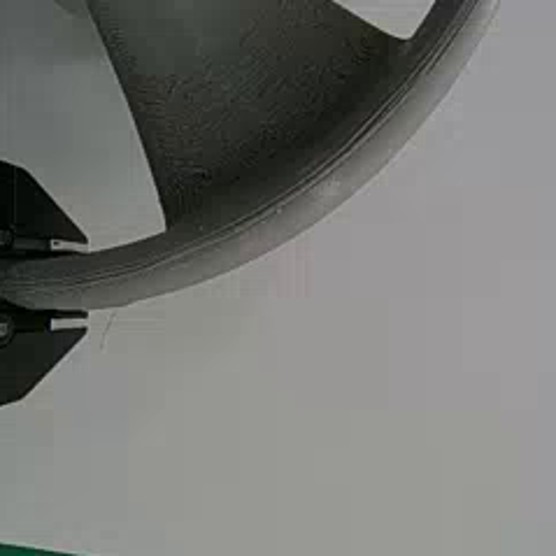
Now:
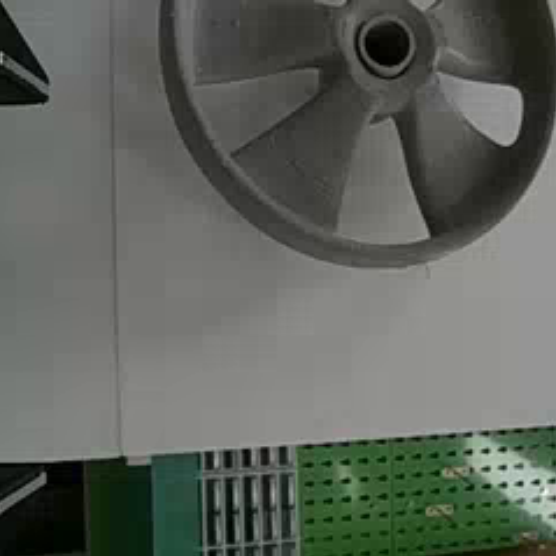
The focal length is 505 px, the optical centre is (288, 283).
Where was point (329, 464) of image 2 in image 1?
hidden
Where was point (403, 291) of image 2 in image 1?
[191, 336]
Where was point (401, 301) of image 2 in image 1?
[184, 351]
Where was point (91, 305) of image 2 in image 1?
out of view
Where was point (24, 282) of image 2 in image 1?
out of view
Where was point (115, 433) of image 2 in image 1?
out of view
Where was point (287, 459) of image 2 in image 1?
hidden
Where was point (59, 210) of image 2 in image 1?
out of view
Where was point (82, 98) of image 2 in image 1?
out of view
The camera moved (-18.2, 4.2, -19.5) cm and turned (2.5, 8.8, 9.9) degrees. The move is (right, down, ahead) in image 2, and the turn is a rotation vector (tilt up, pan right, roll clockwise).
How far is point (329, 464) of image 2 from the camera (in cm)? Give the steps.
In image 1: hidden, so can't triangulate
Estimated depth ≈ 126.7 cm
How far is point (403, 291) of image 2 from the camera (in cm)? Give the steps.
In image 1: (191, 336)
Lens distortion: small
Without the rotation = (191, 336) rotated by (-2.5, -8.8, -9.9) degrees = (120, 385)
Parallax in x = 120 − 403 = -283 px
Pixels from centre = 120 − 288 = -168 px
Depth = (focal length × move right − pixels from centre × move ahead) / parallax = (505 × (-18.2) − (-168) × (-19.5)) / (-283) = (-9191 − 3276) / (-283) = -12467 / (-283) = 44.1 cm
